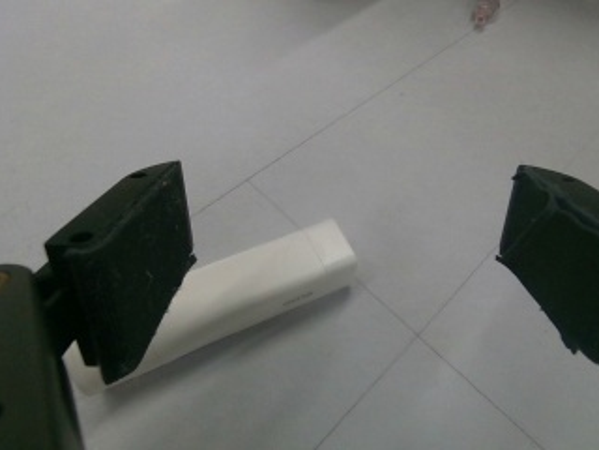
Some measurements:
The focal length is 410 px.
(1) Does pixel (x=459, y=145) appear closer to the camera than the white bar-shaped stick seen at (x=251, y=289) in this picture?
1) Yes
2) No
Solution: 2) No
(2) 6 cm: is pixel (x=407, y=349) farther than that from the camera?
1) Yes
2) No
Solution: 1) Yes
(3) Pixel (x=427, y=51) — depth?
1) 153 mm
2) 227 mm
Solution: 2) 227 mm
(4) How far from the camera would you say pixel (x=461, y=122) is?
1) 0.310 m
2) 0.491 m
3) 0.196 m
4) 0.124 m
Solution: 3) 0.196 m
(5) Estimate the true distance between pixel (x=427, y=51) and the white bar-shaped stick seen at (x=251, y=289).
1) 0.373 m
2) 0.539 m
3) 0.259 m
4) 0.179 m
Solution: 4) 0.179 m
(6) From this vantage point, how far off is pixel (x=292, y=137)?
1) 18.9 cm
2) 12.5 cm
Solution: 1) 18.9 cm
